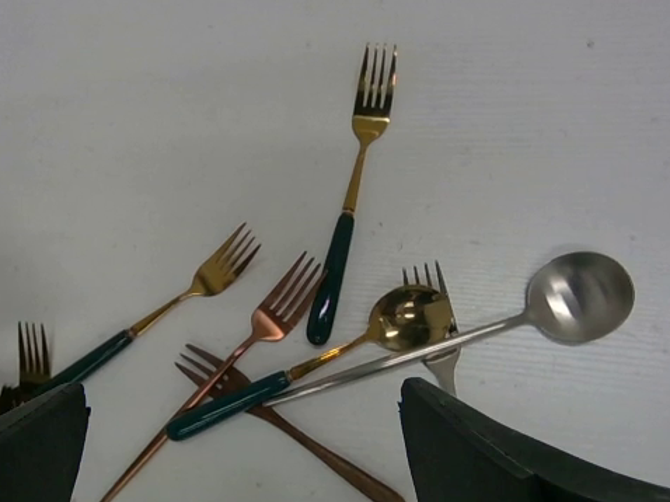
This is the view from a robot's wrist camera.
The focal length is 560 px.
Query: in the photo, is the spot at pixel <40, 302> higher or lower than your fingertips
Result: Higher.
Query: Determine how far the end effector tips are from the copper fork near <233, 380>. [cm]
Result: About 20.2cm.
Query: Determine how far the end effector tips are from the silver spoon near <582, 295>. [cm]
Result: About 22.9cm.
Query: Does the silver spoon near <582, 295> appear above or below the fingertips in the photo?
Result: Above.
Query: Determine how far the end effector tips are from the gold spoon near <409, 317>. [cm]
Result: About 17.8cm.
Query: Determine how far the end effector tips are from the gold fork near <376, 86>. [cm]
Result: About 28.1cm.
